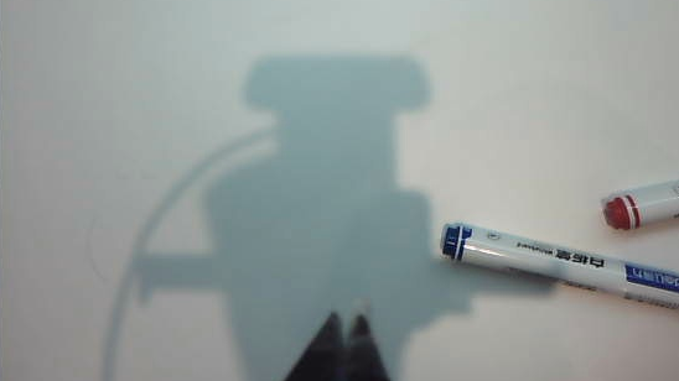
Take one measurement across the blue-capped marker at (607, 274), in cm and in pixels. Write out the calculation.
Actual size ≈ 1.4 cm
Edge pixels: (604, 290), (611, 259)
Size in the image = √((611 - 604)² + (290 - 259)²) = 32 px
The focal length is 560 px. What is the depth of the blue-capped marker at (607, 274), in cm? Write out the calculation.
Depth = focal length · actual size / size in the image = 560 · 1.4 / 32 = 24.5 cm
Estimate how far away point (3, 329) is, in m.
0.276
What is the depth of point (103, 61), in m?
0.288
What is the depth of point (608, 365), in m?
0.256
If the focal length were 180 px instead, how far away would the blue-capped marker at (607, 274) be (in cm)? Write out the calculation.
Depth = focal length · actual size / size in the image = 180 · 1.4 / 32 = 7.9 cm
